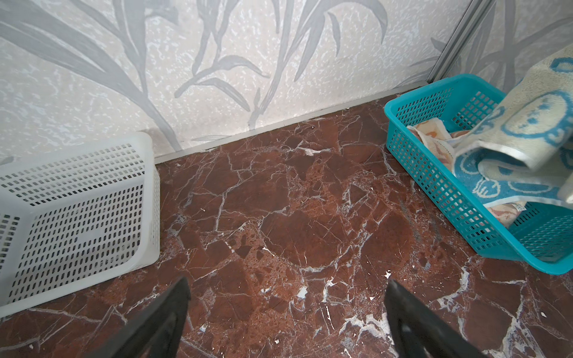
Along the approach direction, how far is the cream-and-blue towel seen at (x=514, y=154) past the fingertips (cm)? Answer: 20.7 centimetres
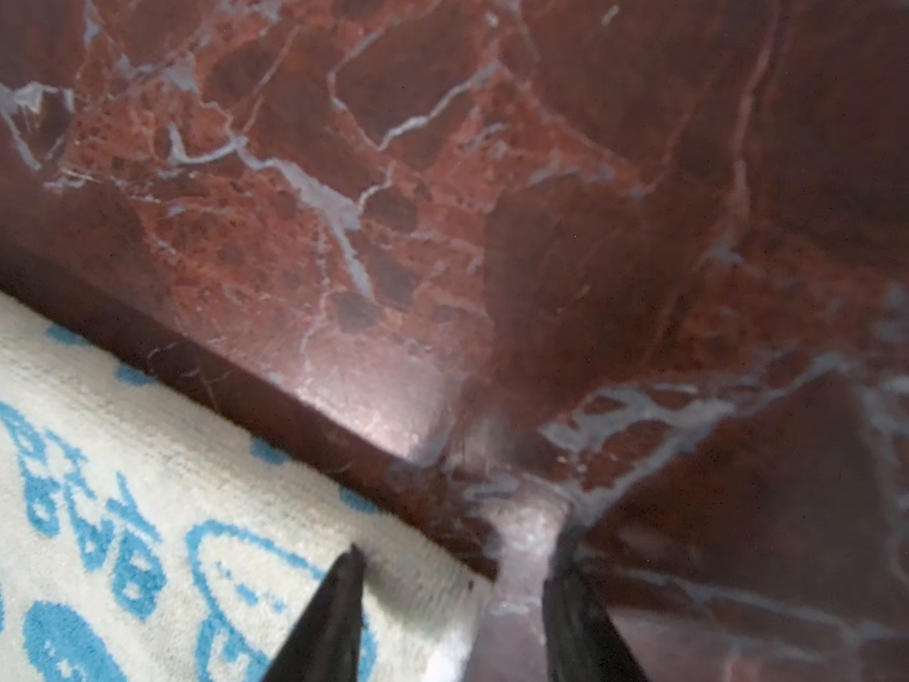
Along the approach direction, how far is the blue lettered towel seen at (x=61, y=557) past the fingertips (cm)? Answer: 3.3 centimetres
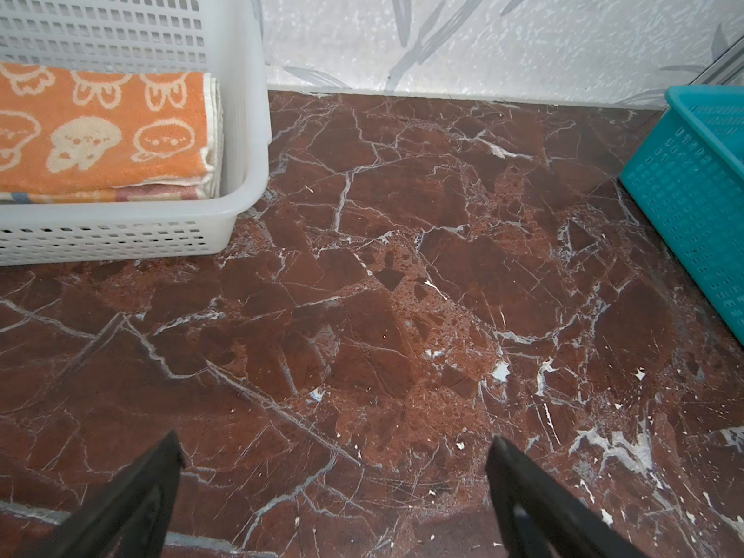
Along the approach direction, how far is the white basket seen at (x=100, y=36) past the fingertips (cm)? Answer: 31.8 centimetres
